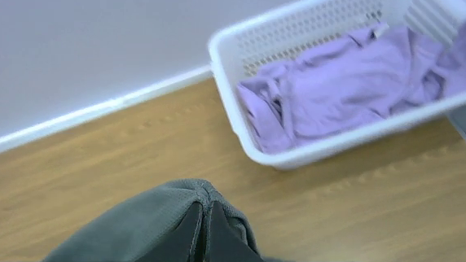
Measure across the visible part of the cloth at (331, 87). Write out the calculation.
Real span ≈ 29.8 cm
Opposite edges: (249, 117), (442, 48)
Apparent span = √((442 − 249)² + (117 − 48)²) = 205 px
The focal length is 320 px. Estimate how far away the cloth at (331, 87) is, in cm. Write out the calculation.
Distance from the camera = focal length × real span ÷ apparent span = 320 × 29.8 ÷ 205 = 46.5 cm
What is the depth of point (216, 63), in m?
0.48
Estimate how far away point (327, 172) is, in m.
0.47
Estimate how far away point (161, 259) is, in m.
0.08
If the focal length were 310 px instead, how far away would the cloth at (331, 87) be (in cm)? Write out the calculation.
Distance from the camera = focal length × real span ÷ apparent span = 310 × 29.8 ÷ 205 = 45.1 cm
